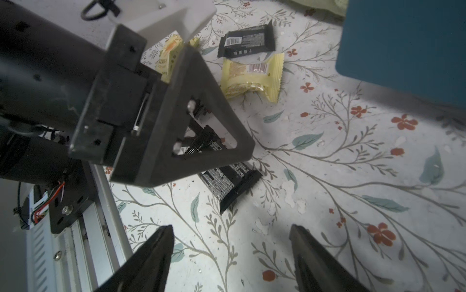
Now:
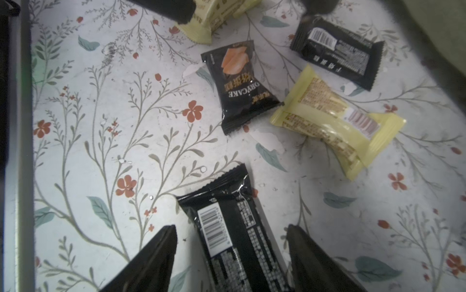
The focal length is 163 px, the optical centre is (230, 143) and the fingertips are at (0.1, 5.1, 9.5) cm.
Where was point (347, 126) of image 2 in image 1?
[250, 74]
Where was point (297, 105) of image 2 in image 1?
[228, 81]
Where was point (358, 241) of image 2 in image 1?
[291, 131]
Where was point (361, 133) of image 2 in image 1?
[259, 73]
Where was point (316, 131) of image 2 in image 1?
[239, 87]
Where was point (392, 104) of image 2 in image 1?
[292, 49]
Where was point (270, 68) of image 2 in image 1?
[214, 73]
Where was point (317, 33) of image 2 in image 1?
[228, 40]
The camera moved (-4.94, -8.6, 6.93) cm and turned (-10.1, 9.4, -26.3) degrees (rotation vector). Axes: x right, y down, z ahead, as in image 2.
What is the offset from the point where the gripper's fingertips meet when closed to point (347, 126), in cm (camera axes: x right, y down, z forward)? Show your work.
In image 1: (250, 74)
Lens distortion: small
With the camera's turn undone = (250, 74) rotated by (10.1, -9.4, 26.3) degrees = (262, 52)
Disparity in x = 262 - 347 = -85 px
Pixels from centre = 262 - 230 = 32 px
Depth = (focal length × move right - pixels from centre × move ahead) / disparity = (163 × (-4.94) - 32 × 6.93) / (-85) = (-805.22 - 221.76) / (-85) = -1026.98 / (-85) = 12.1 cm
Right of the camera ≈ 8.7 cm
Down from the camera ≈ -1.1 cm
From the fingertips = (right, down, depth) - fingertips = (8.7, -1.1, 12.1) - (0.1, 5.1, 9.5) = (8.6, -6.2, 2.6) cm
Between the fingers? no
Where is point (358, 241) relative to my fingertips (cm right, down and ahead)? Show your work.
In image 1: (291, 131)
Lens distortion: small
With the camera's turn undone = (291, 131) rotated by (10.1, -9.4, 26.3) degrees = (269, 125)
Disparity in y = 125 - 241 = -116 px
Pixels from centre = 125 - 143 = -18 px
Depth = (focal length × move down - pixels from centre × move ahead) / disparity = (163 × (-8.6) - (-18) × 6.93) / (-116) = (-1401.8 - (-124.74)) / (-116) = -1277.06 / (-116) = 11.0 cm
Right of the camera ≈ 8.6 cm
Down from the camera ≈ 6.2 cm
From the fingertips = (right, down, depth) - fingertips = (8.6, 6.2, 11.0) - (0.1, 5.1, 9.5) = (8.5, 1.1, 1.5) cm
Between the fingers? no
